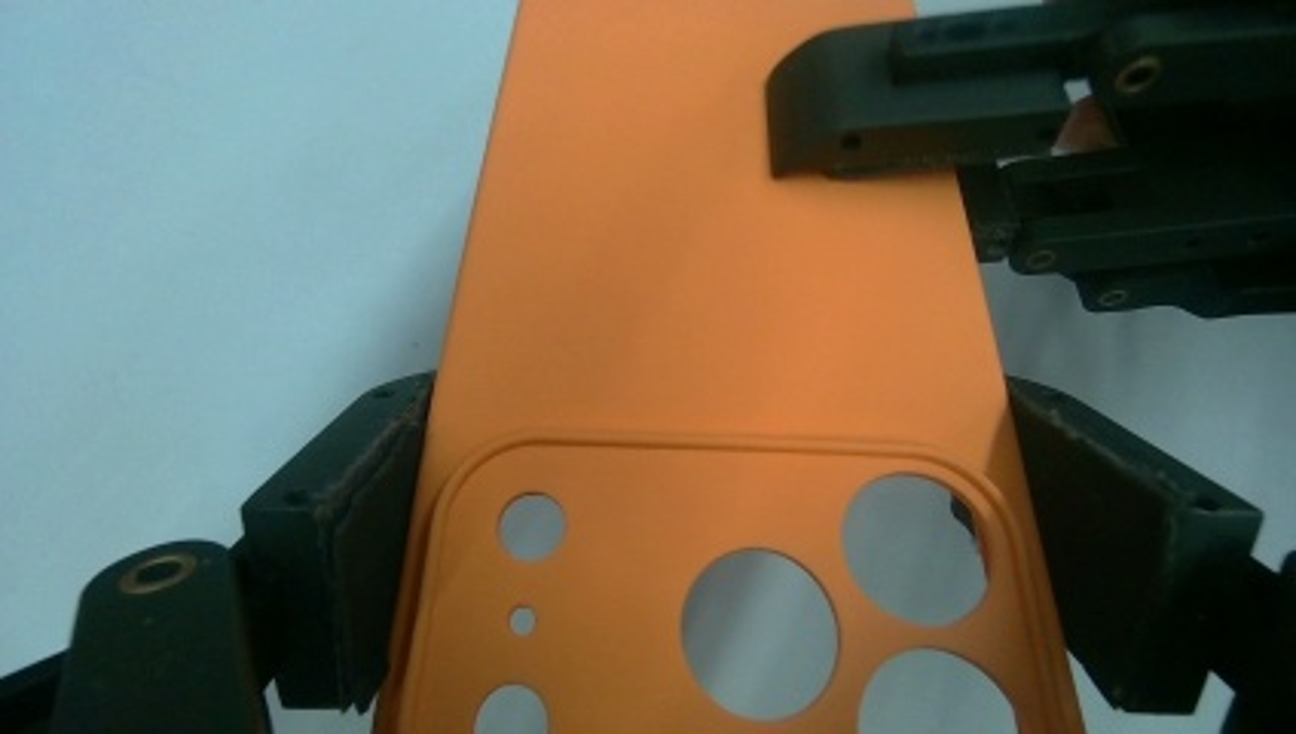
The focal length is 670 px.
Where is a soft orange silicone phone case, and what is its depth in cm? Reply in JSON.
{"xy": [722, 359], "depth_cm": 8.1}
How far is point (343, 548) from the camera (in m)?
0.061
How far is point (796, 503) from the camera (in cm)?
7.5
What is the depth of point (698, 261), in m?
0.087
